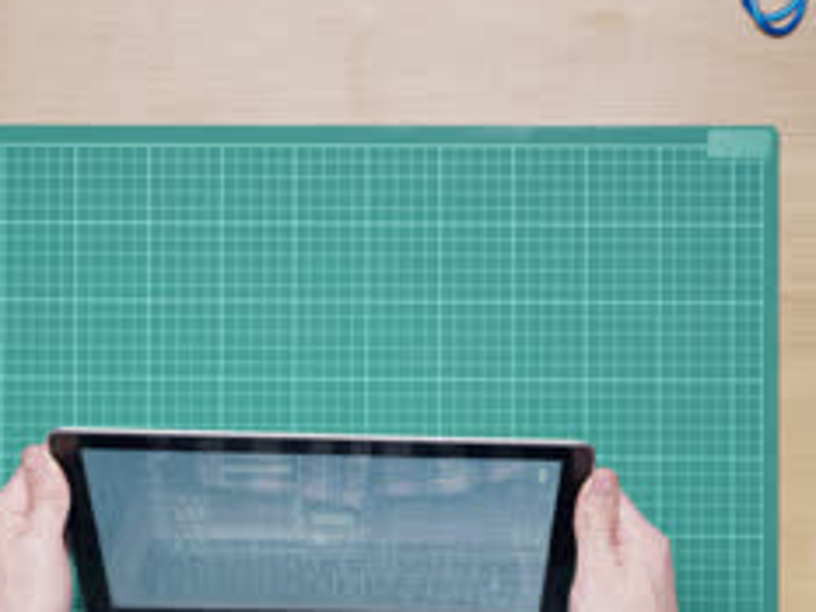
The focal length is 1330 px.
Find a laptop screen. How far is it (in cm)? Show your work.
Pixel: (323, 526)
Edges: (78, 512), (569, 533)
Apparent size = √((569 - 78)² + (533 - 512)²) = 491 px
Real size ≈ 30.1 cm
Depth = focal length × real size / apparent size = 1330 × 30.1 / 491 = 81.5 cm
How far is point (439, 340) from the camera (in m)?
0.92
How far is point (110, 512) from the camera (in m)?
0.81
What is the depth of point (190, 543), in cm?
83.2
